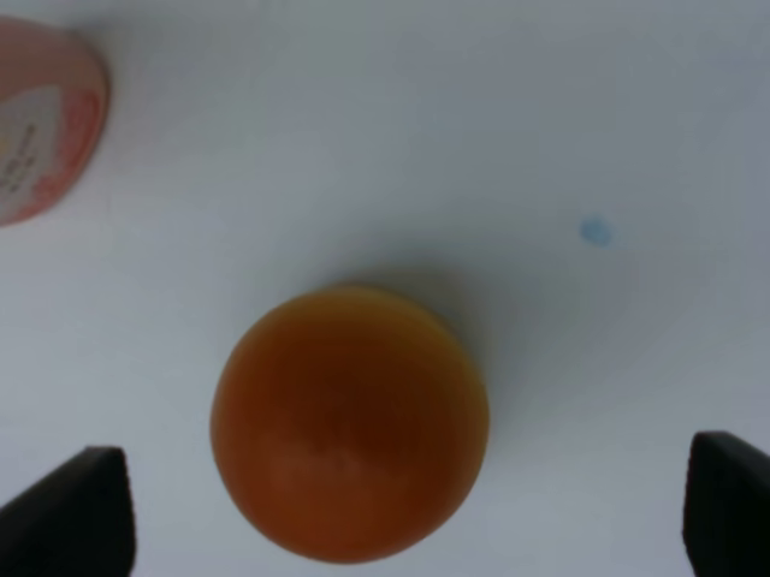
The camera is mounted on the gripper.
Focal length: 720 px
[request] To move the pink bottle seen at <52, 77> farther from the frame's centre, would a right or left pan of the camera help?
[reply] right
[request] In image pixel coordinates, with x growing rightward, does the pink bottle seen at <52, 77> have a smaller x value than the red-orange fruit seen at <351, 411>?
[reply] yes
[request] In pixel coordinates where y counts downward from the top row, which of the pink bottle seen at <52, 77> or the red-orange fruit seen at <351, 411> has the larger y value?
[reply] the red-orange fruit
